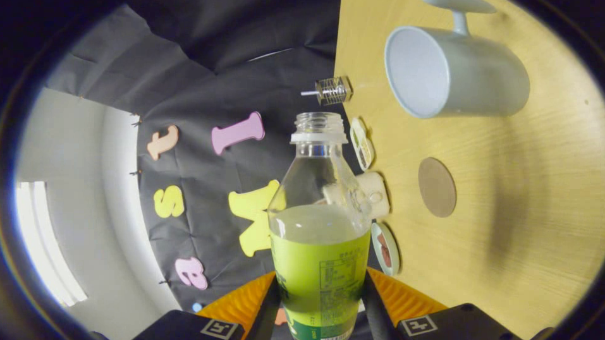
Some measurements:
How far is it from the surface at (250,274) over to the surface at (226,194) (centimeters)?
About 44.8 centimeters.
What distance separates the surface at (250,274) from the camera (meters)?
About 0.825 meters.
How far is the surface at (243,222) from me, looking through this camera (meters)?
About 0.859 meters.
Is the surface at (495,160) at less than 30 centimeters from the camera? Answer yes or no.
Yes.
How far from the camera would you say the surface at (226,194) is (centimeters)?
About 88.7 centimeters.
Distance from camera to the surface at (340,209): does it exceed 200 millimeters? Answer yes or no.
No.
